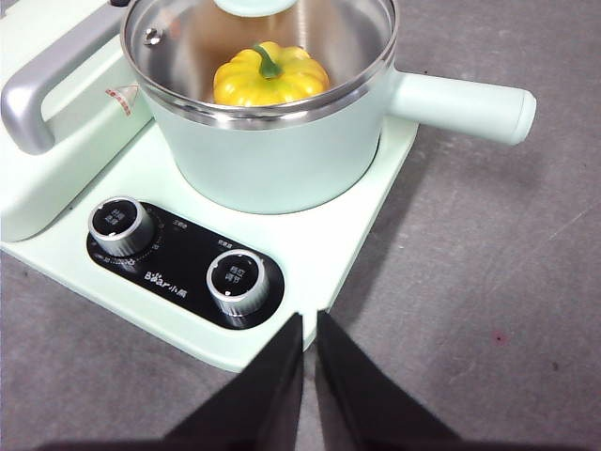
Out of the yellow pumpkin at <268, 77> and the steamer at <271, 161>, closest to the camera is the steamer.
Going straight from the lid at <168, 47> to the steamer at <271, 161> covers 107 mm.
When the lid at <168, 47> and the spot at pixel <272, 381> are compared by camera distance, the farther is the lid at <168, 47>.
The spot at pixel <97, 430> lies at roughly 265 mm from the camera.
